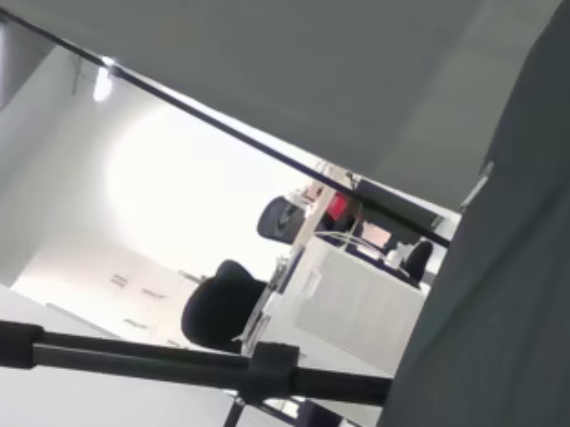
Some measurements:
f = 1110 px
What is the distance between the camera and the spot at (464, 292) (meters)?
0.62 metres
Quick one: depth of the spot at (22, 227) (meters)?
7.45 metres
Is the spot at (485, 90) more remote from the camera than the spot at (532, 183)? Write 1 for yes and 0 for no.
1
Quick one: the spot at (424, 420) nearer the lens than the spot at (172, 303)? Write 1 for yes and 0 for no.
1
